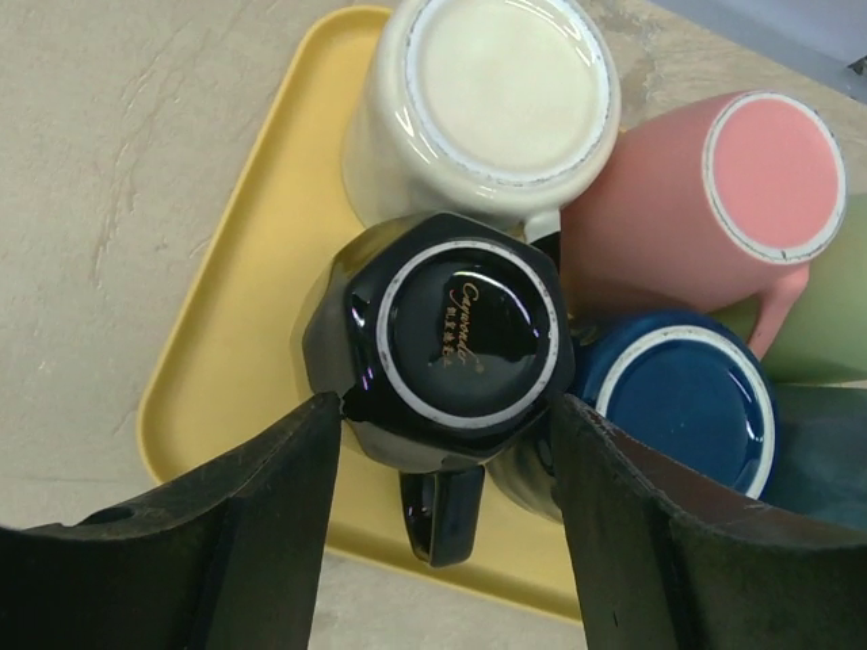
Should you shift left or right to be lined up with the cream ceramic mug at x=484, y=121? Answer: Right
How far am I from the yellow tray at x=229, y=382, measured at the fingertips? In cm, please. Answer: 12 cm
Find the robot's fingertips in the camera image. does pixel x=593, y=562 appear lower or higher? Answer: Lower
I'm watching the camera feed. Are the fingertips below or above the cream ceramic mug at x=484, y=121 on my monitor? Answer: Below
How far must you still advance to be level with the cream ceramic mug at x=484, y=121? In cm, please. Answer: 9 cm
